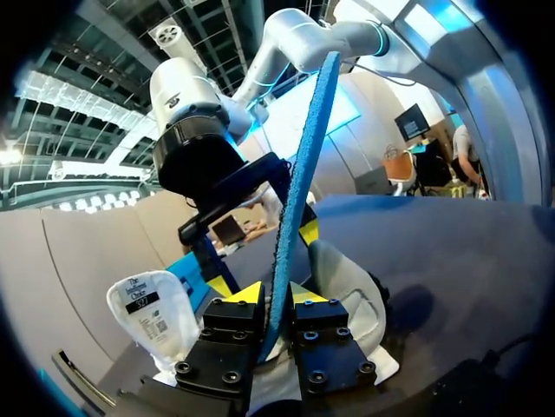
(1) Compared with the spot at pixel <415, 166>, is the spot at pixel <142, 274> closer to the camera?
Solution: yes
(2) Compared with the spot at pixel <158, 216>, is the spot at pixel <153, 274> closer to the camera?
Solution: yes
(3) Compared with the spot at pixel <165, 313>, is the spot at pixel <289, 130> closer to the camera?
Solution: no
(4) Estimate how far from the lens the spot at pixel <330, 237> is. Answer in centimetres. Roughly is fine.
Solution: 45 centimetres
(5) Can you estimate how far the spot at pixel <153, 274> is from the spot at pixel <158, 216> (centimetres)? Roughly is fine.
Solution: 266 centimetres
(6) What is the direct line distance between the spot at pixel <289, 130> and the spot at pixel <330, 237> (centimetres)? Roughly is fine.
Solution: 170 centimetres
